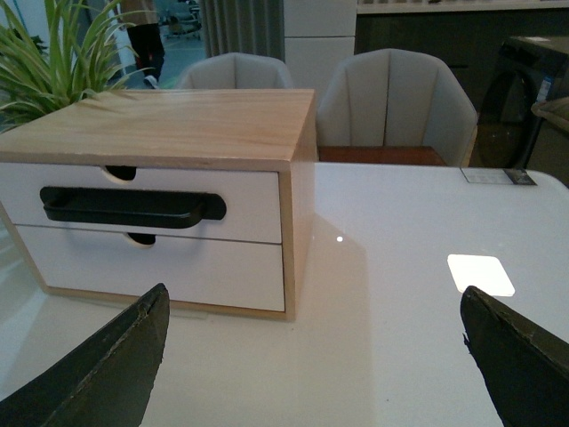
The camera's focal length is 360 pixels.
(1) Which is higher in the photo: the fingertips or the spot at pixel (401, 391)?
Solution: the fingertips
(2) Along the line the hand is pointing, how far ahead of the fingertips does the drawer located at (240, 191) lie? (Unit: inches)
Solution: 9.0 inches
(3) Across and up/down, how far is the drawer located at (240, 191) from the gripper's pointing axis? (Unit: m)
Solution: left: 0.051 meters; down: 0.078 meters
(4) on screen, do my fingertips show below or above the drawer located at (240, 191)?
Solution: below
